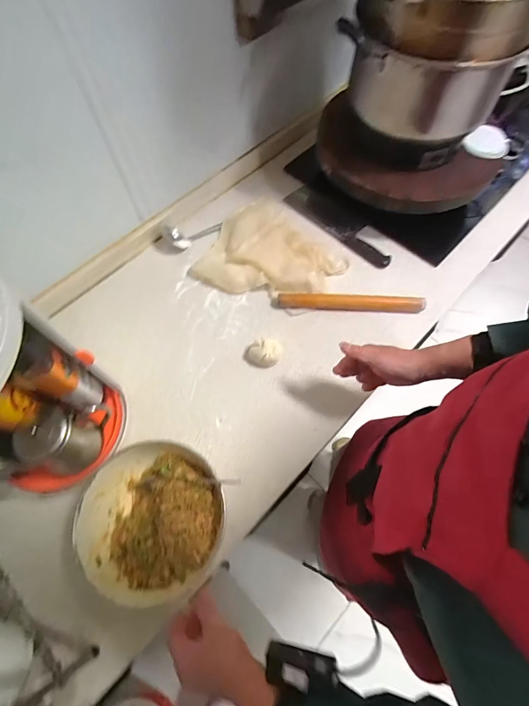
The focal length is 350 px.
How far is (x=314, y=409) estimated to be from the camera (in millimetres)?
601

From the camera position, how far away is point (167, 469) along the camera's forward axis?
52.0 cm

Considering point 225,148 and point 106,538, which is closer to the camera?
point 106,538

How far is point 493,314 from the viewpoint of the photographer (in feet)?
4.789

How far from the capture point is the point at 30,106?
0.495 m

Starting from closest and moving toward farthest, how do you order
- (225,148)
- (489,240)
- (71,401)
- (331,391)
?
1. (71,401)
2. (331,391)
3. (489,240)
4. (225,148)

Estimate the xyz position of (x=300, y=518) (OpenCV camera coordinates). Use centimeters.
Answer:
(12.6, 57.5, 119.9)

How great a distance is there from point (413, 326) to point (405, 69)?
399 millimetres

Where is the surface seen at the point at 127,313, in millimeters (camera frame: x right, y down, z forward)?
(-296, -85, 745)

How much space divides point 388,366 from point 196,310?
0.382 m

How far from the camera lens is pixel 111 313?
28.91 inches

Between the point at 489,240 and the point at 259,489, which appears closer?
the point at 259,489

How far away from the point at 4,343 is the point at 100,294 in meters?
0.435

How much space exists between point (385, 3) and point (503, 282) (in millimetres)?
1337

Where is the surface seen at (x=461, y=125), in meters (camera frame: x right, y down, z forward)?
(0.317, -0.365, 0.555)

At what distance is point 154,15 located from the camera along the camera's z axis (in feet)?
1.757

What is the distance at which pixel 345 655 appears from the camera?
1.013 m

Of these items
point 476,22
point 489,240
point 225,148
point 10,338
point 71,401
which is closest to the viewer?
point 10,338

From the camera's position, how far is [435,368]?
17.53 inches

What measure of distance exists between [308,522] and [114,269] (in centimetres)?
100.4

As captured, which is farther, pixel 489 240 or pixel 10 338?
pixel 489 240

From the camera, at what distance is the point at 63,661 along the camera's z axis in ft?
1.500

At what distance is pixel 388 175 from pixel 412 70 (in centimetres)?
17.5
